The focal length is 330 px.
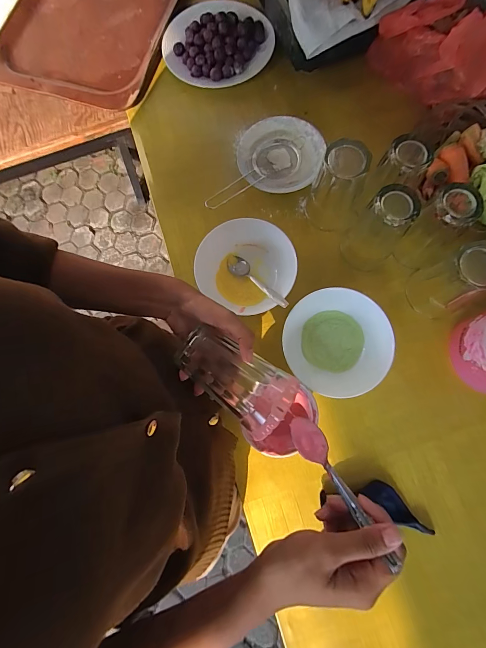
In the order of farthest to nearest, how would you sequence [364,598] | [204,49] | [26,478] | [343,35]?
1. [204,49]
2. [343,35]
3. [364,598]
4. [26,478]

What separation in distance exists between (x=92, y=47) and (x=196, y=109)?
10.53 inches

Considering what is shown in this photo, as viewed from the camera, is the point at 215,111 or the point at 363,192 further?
the point at 215,111

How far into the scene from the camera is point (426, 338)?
493 mm

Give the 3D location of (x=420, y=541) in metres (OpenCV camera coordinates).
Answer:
(0.230, 0.281, 0.432)

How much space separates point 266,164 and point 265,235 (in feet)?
0.475

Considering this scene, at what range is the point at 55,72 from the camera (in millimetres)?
615

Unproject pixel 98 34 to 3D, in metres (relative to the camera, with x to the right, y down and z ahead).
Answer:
(-0.280, -0.564, 0.629)

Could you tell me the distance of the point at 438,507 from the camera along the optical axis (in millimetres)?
440

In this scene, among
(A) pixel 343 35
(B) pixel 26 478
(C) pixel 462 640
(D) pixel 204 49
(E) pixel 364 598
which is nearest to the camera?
(B) pixel 26 478

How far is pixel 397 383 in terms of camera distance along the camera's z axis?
0.480 metres

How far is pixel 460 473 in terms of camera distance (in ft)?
1.463

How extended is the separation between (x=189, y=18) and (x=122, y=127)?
0.418m

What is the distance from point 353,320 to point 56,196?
1557 mm

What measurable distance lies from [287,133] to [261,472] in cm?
52.6

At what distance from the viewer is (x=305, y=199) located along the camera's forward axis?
1.736ft

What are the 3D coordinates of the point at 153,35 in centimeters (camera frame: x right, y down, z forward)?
(-16.9, -54.8, 61.0)

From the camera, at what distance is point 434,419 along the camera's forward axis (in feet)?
1.528

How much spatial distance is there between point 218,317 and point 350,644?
1.445ft

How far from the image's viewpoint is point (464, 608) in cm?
42.0

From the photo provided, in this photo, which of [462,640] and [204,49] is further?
[204,49]

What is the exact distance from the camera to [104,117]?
0.912 m

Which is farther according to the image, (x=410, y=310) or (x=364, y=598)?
(x=410, y=310)
